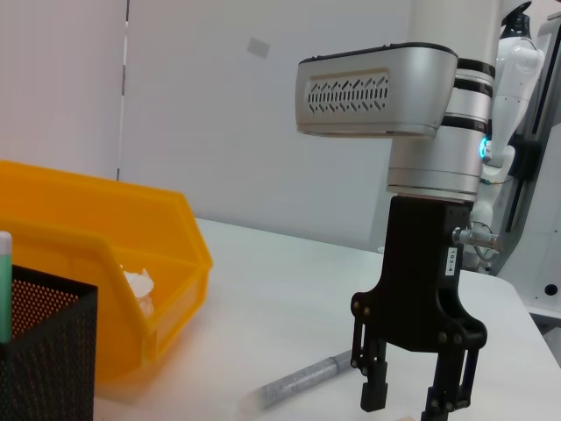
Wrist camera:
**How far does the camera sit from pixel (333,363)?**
442 millimeters

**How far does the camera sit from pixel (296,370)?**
449 millimeters

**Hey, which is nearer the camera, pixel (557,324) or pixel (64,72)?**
pixel (64,72)

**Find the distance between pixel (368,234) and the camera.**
801 millimeters

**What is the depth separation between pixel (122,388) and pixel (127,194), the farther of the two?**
83 millimeters

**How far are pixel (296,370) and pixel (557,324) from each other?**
1804 millimeters

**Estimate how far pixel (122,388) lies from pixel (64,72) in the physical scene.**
424 millimeters

